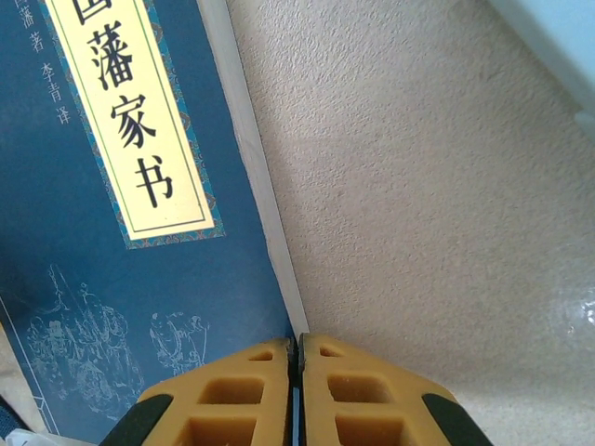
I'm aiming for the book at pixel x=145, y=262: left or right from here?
left
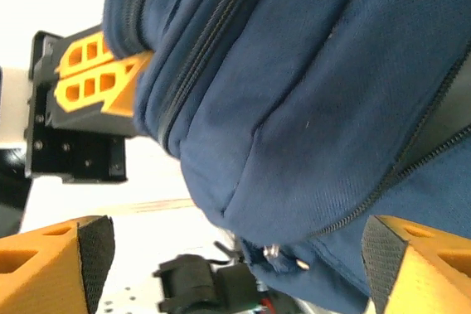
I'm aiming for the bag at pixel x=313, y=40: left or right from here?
right
